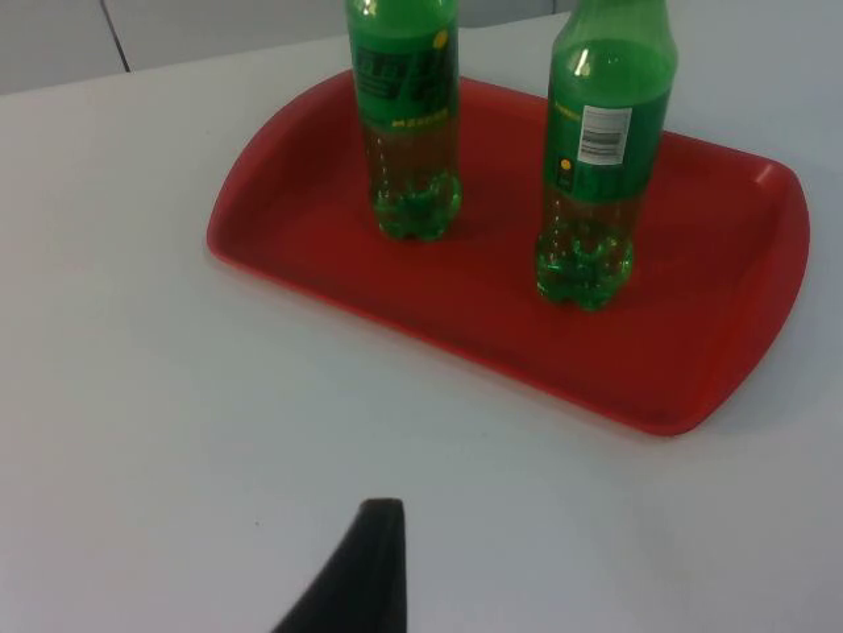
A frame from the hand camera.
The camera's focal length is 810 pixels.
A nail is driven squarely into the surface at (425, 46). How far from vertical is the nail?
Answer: 85°
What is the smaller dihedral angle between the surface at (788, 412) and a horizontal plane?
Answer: 0°
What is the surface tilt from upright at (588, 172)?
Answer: 7°
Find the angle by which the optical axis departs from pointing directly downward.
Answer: 41°
